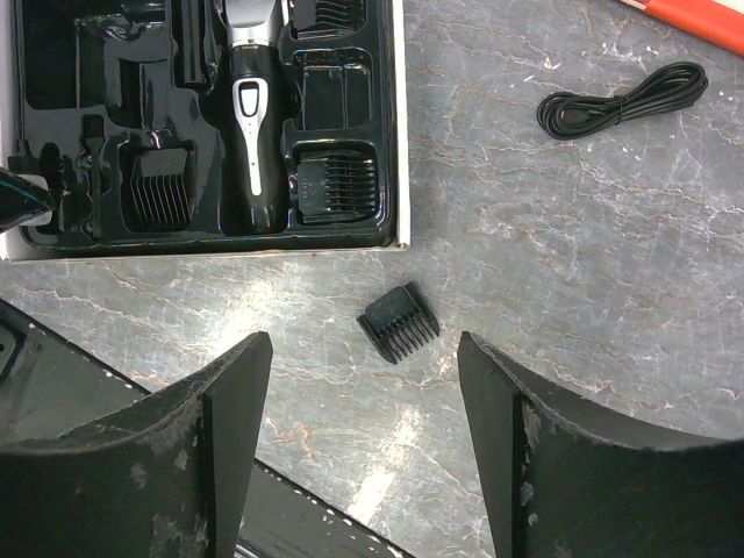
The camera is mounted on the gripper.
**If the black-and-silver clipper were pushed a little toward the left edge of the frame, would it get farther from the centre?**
yes

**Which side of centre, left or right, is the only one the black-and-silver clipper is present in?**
left

